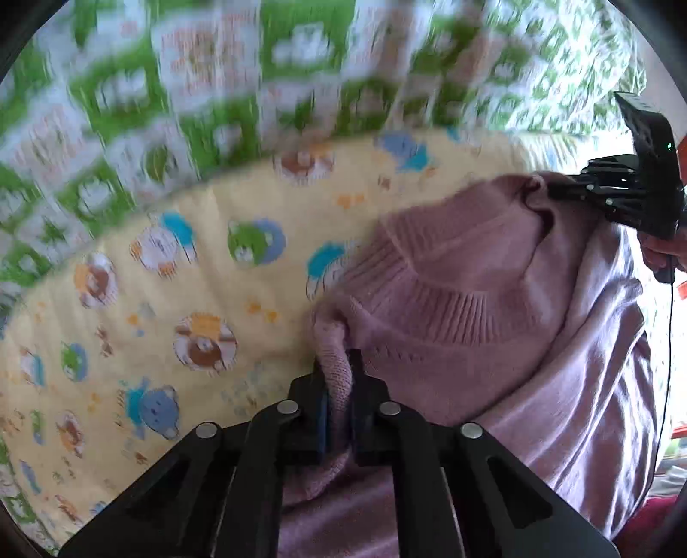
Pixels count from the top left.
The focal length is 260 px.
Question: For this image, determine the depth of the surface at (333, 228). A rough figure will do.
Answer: approximately 15 cm

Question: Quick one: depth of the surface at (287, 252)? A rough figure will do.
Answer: approximately 15 cm

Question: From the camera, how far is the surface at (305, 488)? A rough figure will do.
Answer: approximately 9 cm

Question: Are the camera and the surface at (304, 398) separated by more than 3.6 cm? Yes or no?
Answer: yes

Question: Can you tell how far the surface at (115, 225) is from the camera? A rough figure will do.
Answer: approximately 14 cm

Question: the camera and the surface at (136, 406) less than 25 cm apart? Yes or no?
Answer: yes

